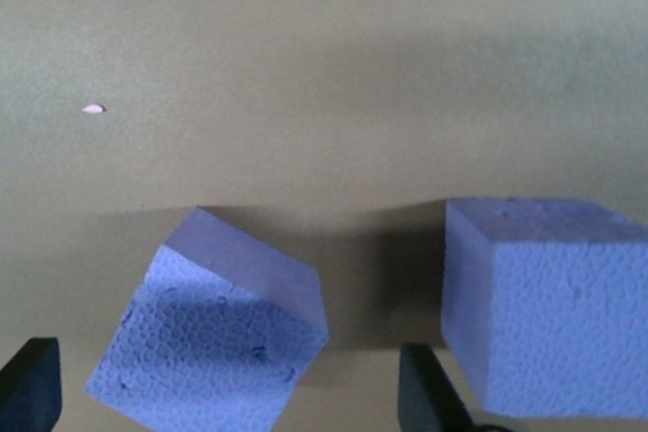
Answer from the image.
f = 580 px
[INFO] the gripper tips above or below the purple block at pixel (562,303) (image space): below
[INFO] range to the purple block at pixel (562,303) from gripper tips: 0.105 m
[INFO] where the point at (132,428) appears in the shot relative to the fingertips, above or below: below
